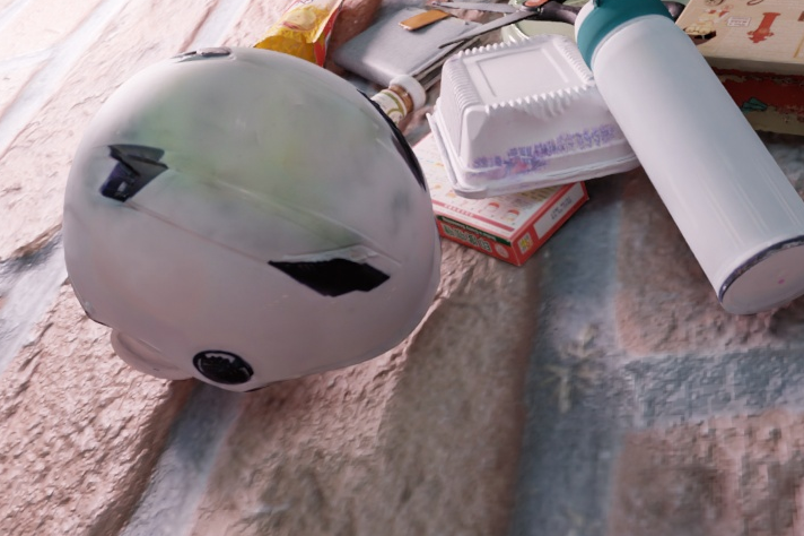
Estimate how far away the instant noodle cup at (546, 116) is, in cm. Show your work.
Endpoints: (432, 132), (603, 100)
Real size ≈ 12.8 cm
Size in the image = √((603 − 432)² + (132 − 100)²) = 174 px
Focal length ≈ 1040 px
Distance from the camera = focal length × real size / size in the image = 1040 × 12.8 / 174 = 76.5 cm
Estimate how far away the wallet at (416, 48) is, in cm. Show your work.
Endpoints: (333, 60), (479, 24)
Real size ≈ 14.3 cm
Size in the image = √((479 − 333)² + (60 − 24)²) = 150 px
Distance from the camera = focal length × real size / size in the image = 1040 × 14.3 / 150 = 99.1 cm
